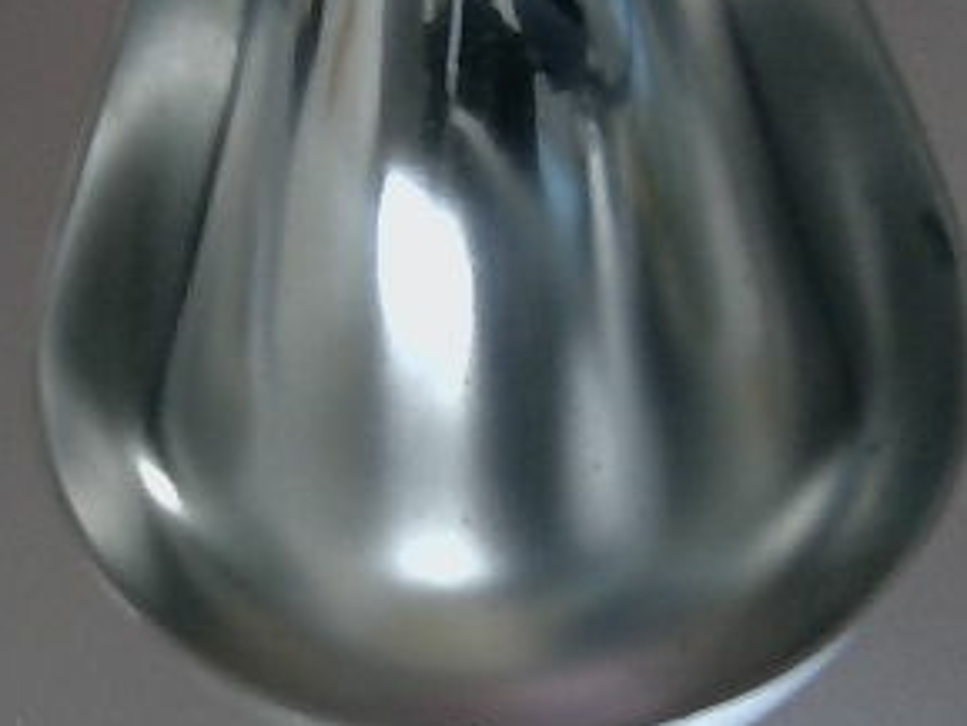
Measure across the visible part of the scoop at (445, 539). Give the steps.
Real span ≈ 8.1 cm
Edge pixels: (102, 567), (939, 500)
Span in the image = √((939 − 102)² + (567 − 500)²) = 840 px
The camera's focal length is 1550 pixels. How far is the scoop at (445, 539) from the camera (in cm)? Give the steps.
Depth = focal length × real span ÷ span in the image = 1550 × 8.1 ÷ 840 = 14.9 cm
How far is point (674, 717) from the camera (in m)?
0.134
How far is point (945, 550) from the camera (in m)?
0.398
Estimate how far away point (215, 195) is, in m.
0.149
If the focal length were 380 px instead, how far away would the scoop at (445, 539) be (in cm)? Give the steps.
Depth = focal length × real span ÷ span in the image = 380 × 8.1 ÷ 840 = 3.7 cm
